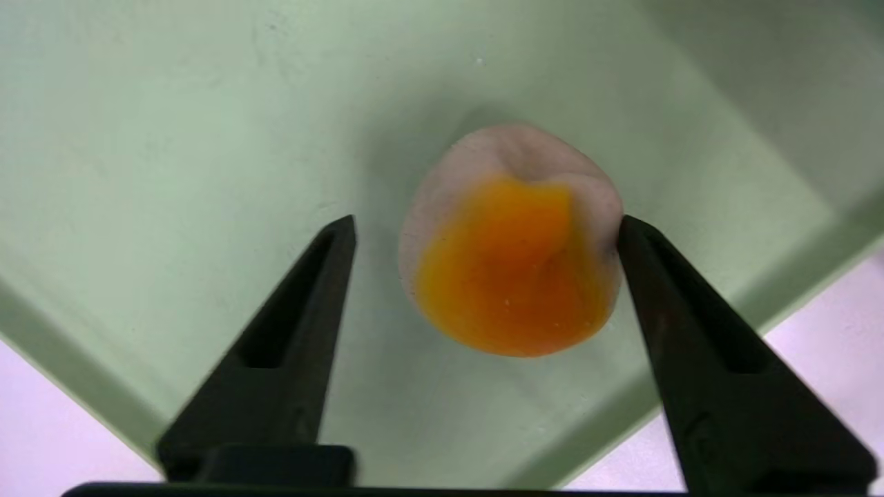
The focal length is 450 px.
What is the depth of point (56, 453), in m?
0.19
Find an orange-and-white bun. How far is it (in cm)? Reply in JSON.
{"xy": [511, 266], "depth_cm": 10.3}
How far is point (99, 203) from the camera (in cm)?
16.0
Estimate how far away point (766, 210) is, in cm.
13.4
